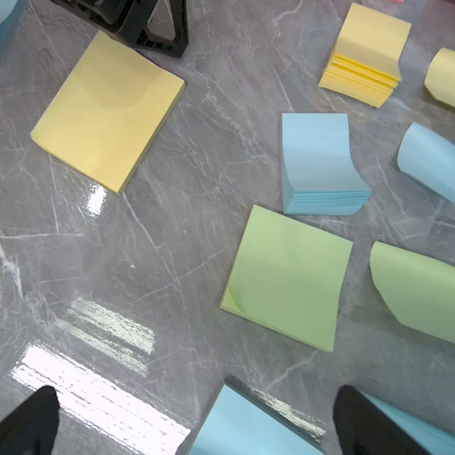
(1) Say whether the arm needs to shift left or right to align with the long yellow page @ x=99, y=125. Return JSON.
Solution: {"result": "left"}
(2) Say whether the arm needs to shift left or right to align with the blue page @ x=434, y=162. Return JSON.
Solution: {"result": "right"}
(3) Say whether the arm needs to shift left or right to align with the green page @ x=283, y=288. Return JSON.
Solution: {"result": "right"}
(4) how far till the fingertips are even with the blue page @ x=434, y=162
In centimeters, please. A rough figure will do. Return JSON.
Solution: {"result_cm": 16}
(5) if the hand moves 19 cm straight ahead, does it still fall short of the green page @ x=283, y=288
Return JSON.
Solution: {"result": false}
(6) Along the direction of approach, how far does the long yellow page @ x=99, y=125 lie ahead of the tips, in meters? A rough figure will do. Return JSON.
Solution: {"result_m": 0.18}
